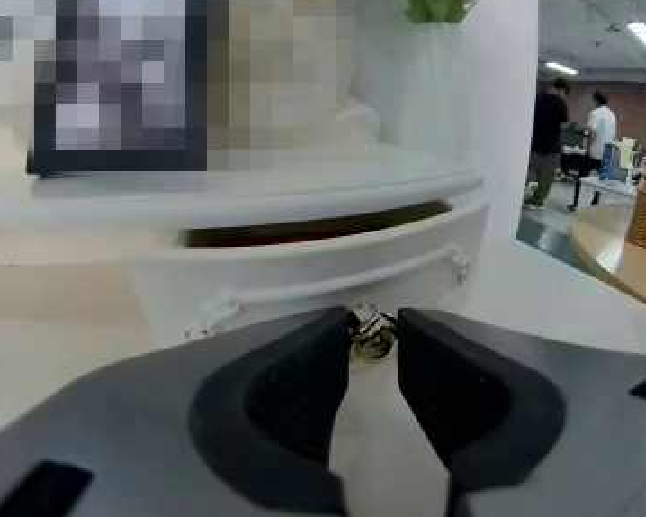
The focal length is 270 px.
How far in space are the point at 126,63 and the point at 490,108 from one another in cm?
39.6

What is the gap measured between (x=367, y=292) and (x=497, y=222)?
0.375 meters

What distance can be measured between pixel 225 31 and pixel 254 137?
3.32 inches

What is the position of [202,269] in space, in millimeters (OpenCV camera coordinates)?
(-49, 6, 111)

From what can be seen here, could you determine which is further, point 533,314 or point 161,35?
point 533,314

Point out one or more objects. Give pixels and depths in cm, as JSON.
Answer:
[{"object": "small metal knob", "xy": [367, 332], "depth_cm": 11.3}]

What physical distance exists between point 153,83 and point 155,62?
1.4 cm

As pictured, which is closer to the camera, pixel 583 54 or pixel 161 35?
pixel 161 35

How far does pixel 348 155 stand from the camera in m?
0.183

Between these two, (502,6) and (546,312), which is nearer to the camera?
(546,312)

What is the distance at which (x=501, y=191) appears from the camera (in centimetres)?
35.7

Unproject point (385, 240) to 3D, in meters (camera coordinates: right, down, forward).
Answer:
(0.026, -0.007, 0.112)

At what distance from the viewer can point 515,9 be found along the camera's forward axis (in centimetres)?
21.6

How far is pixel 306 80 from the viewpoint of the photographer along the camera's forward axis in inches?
7.53

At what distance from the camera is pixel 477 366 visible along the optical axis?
0.068m

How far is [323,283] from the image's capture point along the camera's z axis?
0.115m

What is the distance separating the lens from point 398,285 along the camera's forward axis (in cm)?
12.3

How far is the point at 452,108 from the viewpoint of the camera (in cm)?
20.3
